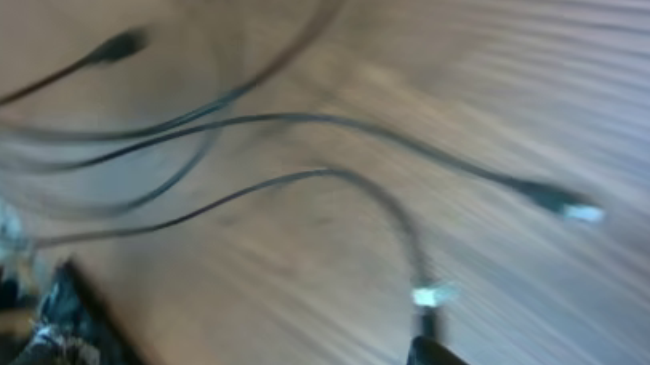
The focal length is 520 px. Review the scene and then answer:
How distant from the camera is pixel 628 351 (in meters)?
0.273

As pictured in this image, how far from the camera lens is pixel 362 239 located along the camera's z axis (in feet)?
1.183

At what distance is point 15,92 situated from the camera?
0.719 metres

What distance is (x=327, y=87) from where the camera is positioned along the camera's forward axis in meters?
0.373

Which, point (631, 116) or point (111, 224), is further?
point (111, 224)

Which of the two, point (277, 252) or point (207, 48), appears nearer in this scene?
point (277, 252)

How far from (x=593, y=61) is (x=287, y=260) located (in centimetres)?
23.7

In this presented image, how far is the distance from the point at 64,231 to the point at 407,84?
50.3 centimetres

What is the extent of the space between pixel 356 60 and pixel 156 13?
0.247 meters

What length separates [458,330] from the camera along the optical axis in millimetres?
323

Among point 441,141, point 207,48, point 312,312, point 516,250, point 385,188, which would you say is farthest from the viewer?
point 207,48

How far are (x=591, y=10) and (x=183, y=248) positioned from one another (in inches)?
14.46

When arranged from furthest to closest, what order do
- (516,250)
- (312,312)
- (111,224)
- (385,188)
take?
(111,224) → (312,312) → (385,188) → (516,250)

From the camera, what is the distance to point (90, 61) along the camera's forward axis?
1.891 ft

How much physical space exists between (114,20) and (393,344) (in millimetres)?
438

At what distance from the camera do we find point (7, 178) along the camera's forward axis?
0.749 m

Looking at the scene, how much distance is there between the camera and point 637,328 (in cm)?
27.0

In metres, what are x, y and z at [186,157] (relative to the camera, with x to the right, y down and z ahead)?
(-0.130, -0.023, 0.474)

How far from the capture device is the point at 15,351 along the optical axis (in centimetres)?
43.9

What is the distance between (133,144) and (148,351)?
0.217 m

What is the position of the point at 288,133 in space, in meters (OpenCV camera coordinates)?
(-0.029, -0.037, 0.397)

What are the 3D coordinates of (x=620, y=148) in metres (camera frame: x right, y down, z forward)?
(0.140, -0.017, 0.271)

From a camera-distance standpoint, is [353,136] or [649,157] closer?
[649,157]
